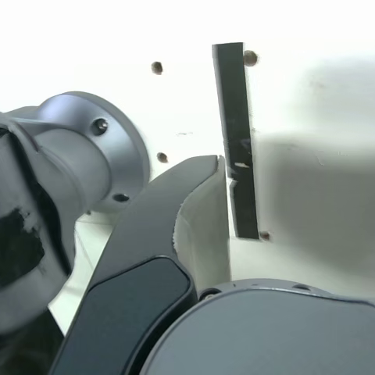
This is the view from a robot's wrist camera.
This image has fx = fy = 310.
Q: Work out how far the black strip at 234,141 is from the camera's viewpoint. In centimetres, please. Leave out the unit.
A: 21.7
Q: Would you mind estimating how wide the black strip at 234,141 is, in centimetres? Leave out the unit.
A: 1.9
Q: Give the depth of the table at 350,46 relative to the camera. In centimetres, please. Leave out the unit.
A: 16.8
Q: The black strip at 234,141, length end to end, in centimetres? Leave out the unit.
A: 15.0
